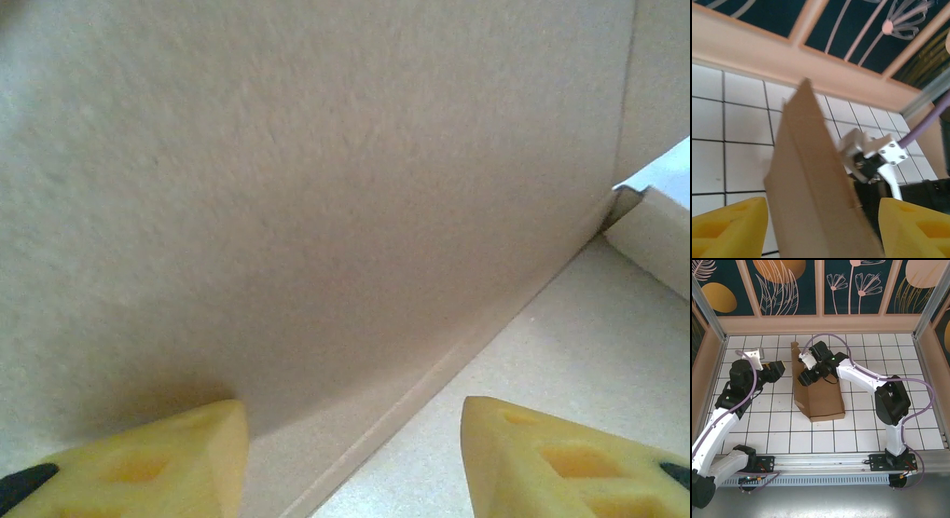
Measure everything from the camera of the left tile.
How do the spot at pixel (x=470, y=467) and the spot at pixel (x=542, y=340) compare, which is closer to the camera?
spot at pixel (x=470, y=467)

How do the spot at pixel (x=247, y=285) and the spot at pixel (x=575, y=498) compare, which is closer to the camera?
spot at pixel (x=575, y=498)

How do the spot at pixel (x=657, y=342) and the spot at pixel (x=119, y=459) compare, which is closer to the camera?
spot at pixel (x=119, y=459)

